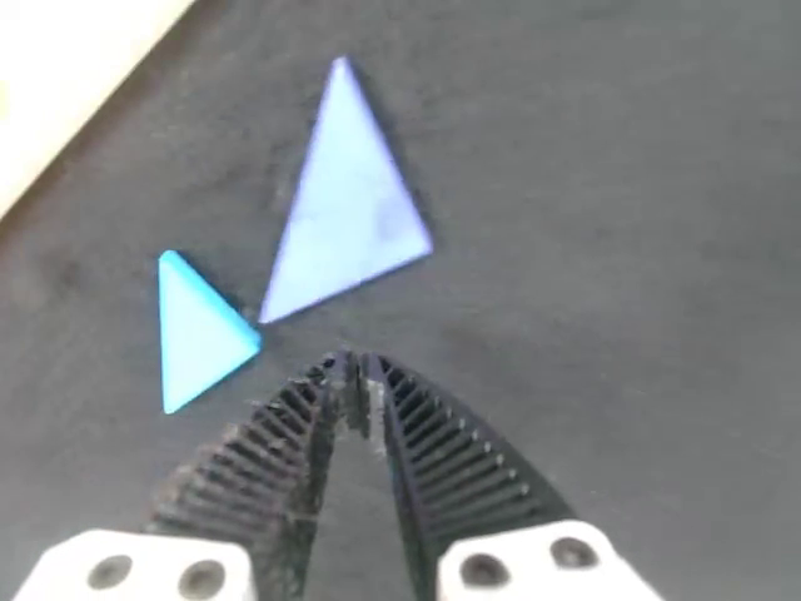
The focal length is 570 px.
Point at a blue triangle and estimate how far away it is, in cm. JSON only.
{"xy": [207, 338], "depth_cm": 15.5}
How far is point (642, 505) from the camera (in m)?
0.194
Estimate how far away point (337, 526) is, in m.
0.195
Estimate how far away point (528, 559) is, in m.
0.074
